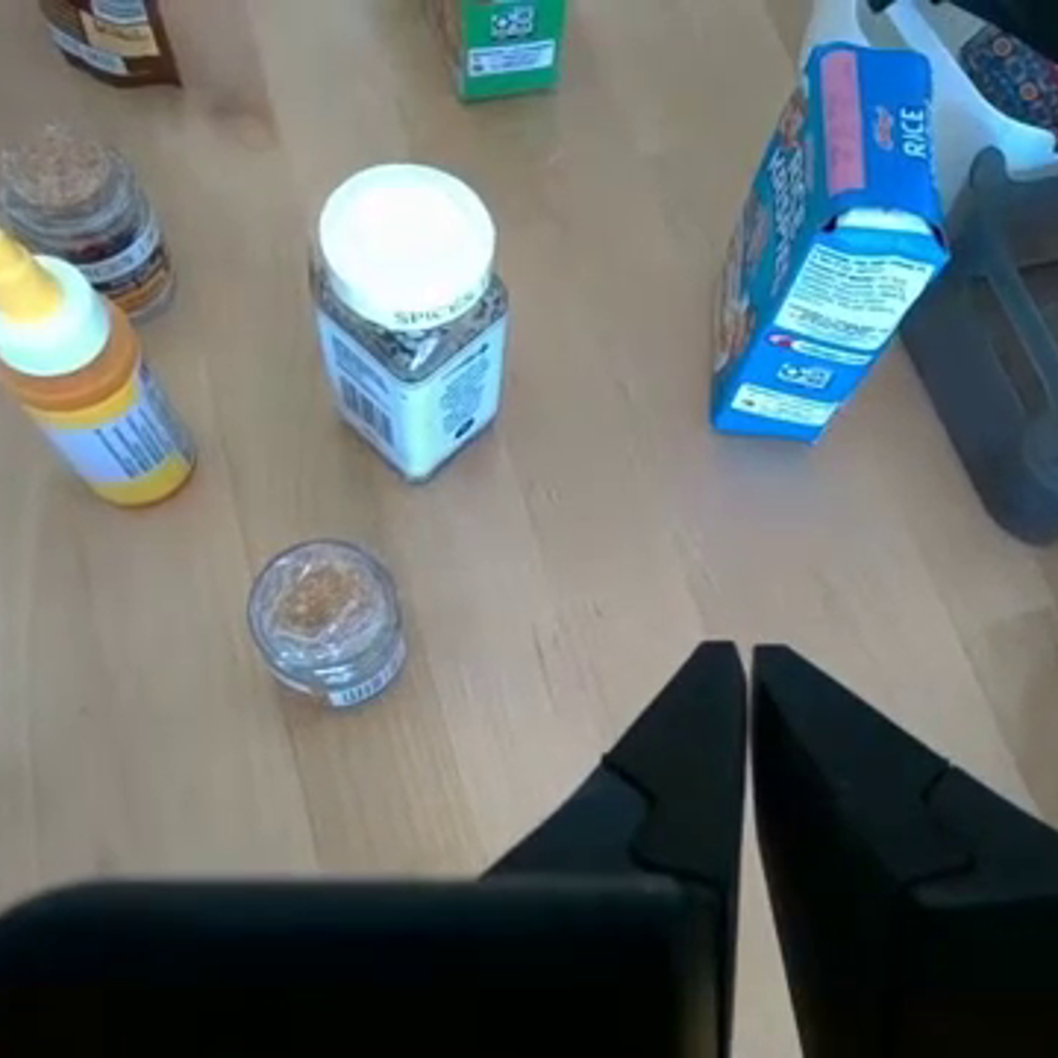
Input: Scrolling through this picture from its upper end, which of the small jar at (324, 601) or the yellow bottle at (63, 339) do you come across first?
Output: the yellow bottle
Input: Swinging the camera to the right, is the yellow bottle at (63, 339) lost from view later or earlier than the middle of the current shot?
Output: earlier
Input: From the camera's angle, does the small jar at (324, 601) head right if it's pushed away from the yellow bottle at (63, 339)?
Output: yes
